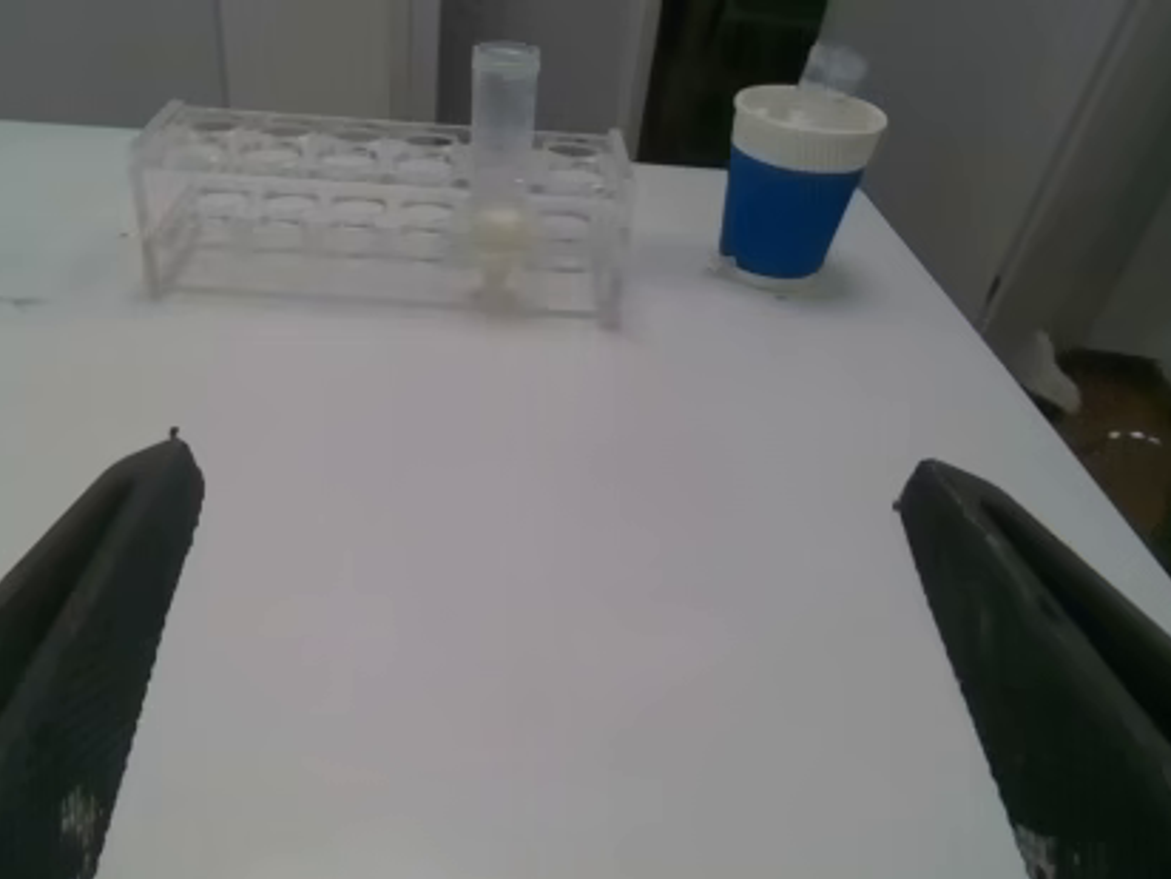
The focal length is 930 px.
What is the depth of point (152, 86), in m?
1.313
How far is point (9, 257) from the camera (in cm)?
49.2
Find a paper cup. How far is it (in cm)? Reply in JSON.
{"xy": [800, 155], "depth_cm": 46.2}
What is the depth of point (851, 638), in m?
0.312
